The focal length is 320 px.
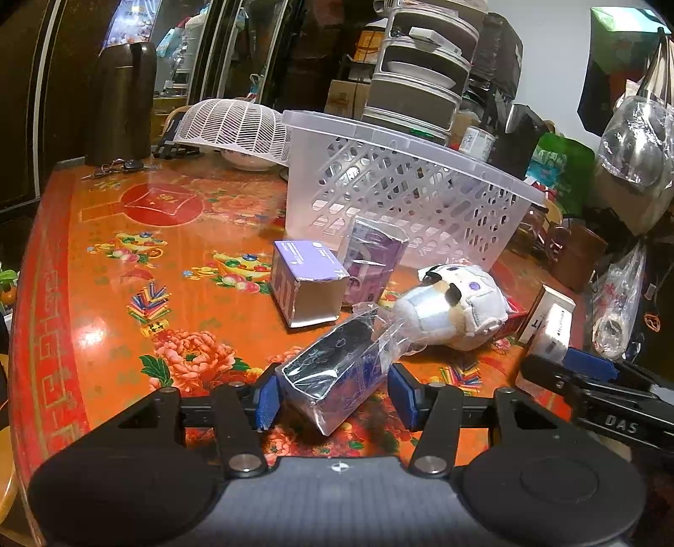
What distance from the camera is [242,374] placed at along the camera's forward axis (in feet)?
0.550

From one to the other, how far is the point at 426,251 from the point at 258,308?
0.181 metres

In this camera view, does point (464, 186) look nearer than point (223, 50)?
Yes

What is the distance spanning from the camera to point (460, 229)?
0.291 meters

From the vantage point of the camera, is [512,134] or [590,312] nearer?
[590,312]

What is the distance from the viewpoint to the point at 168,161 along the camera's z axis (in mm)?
501

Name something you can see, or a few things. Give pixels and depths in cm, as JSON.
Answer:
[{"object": "purple box", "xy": [307, 286], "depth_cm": 18.9}, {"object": "purple wrapped pack", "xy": [375, 257], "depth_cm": 21.6}, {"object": "plush cat toy", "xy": [459, 307], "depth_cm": 19.1}, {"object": "white perforated basket", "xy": [404, 193], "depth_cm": 26.8}, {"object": "plastic-wrapped dark box", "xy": [337, 374], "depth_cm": 13.2}, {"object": "dark flask", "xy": [122, 101], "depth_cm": 39.2}]

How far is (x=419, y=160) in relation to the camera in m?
0.242

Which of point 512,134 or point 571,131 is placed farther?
point 571,131

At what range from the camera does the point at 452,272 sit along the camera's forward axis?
20.9 cm

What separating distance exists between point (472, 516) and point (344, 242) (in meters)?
0.199

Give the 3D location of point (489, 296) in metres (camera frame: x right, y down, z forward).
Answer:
(0.104, -0.001, 0.196)

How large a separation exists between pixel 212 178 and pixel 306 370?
1.401 feet

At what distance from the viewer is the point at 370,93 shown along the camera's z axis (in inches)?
26.27

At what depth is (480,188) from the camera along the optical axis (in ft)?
0.841

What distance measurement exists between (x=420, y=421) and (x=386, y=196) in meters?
0.218

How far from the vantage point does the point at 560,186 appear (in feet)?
2.858

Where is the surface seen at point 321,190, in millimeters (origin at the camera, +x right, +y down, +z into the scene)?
(-14, -97, 271)
